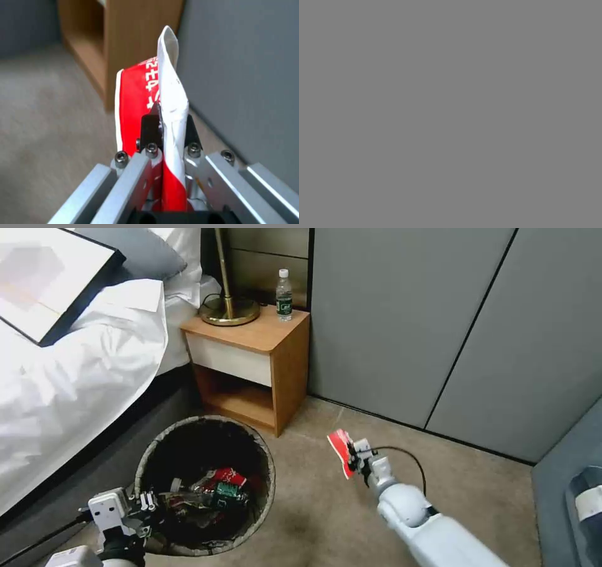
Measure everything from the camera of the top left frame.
[request] Please report the distance between the lens and the red-and-white carton seen at (141,102).
Options: 269 mm | 48 mm | 85 mm | 151 mm
[reply] 151 mm
[request] How far is the red-and-white carton seen at (141,102) away from the point at (29,33)?
Options: 672 mm | 439 mm | 287 mm
[reply] 672 mm
[request] Would the point at (234,79) be farther from the viewpoint than the point at (29,33)?
Options: Yes | No
[reply] No
[request] Compute the norm of the vector from the point at (49,181) to the point at (177,163).
Options: 745 mm | 411 mm
[reply] 411 mm
[request] Along the viewing direction, how far away is the point at (9,21)?
Options: 528 mm | 332 mm | 209 mm
[reply] 528 mm
[request] The point at (116,10): less than 740 mm from camera?
Options: No | Yes
[reply] Yes
[request] Depth check: which is nearer the camera, the point at (213,62) or the point at (177,163)?
Options: the point at (177,163) | the point at (213,62)
[reply] the point at (177,163)
[request] What is the depth value of the point at (49,181)?
Options: 380 mm | 553 mm
[reply] 380 mm
